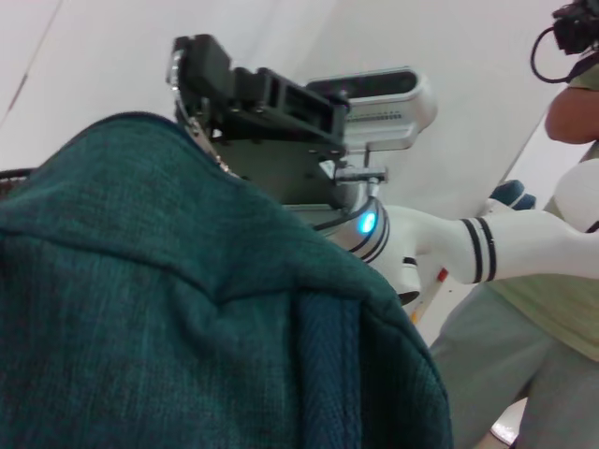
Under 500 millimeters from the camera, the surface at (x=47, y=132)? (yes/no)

no

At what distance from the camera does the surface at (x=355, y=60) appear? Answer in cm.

roughly 172.9 centimeters

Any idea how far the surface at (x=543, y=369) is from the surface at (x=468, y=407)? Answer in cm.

roughly 16.3 centimeters

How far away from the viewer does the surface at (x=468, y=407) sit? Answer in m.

roughly 1.045 meters

